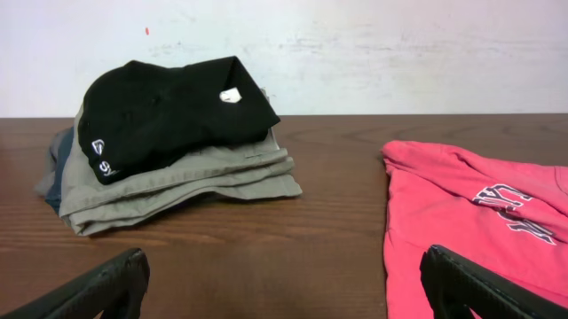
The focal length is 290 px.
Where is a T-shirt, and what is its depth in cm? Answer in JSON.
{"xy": [480, 205], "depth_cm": 38.0}
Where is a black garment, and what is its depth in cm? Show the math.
Location: (156, 113)
Edges: (78, 134), (255, 84)
Size in pixels = √((255 − 78)² + (134 − 84)²) = 184 px
Real size ≈ 22.8 cm
Distance = focal length × real size ÷ size in pixels = 290 × 22.8 ÷ 184 = 35.9 cm
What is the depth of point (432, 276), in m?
0.09
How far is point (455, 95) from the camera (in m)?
0.61
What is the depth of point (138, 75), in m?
0.38
